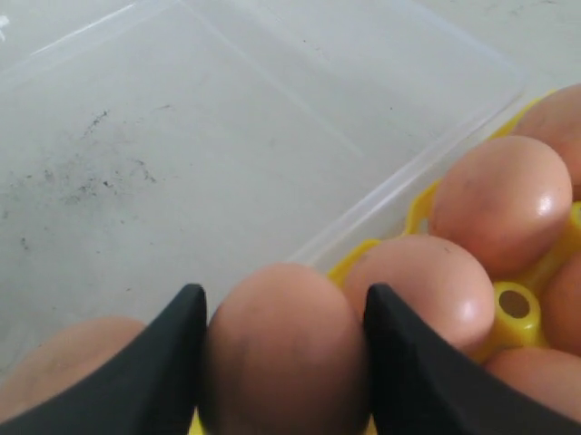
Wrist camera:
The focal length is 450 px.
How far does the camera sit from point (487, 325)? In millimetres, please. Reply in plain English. Point (487, 325) appears at a camera distance of 122 millimetres.
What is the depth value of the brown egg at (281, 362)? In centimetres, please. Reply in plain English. The camera is separated from the brown egg at (281, 362) by 8.7 centimetres.
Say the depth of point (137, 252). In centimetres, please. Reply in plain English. The range from the camera to point (137, 252) is 21.7 centimetres.
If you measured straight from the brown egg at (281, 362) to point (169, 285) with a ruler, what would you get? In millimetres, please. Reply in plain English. Point (169, 285) lies at a distance from the brown egg at (281, 362) of about 131 millimetres.
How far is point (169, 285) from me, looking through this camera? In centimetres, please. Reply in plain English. The camera sees point (169, 285) at a depth of 20.7 centimetres.
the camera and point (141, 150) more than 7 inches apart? Yep.
